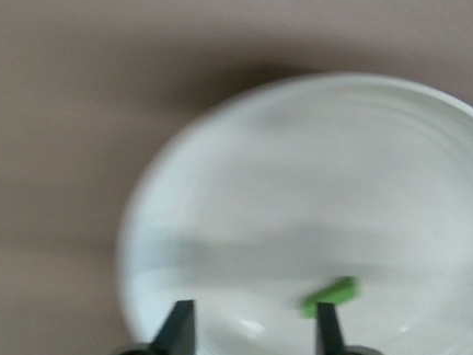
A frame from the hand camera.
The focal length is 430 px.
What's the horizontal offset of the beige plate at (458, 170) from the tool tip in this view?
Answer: Should be 0.092 m right.
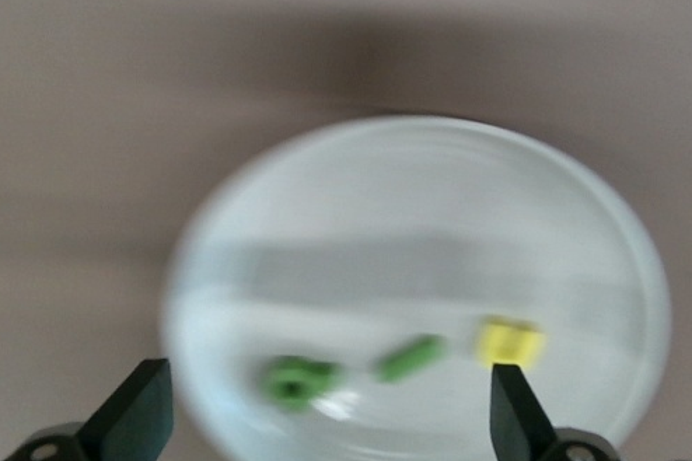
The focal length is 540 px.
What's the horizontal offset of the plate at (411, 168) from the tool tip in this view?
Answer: Should be 0.027 m right.
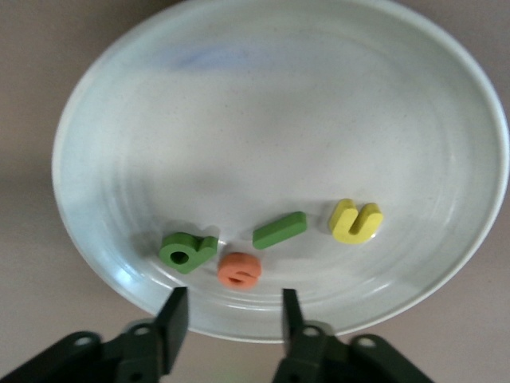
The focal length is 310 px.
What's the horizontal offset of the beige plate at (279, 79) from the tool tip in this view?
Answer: Should be 0.020 m right.
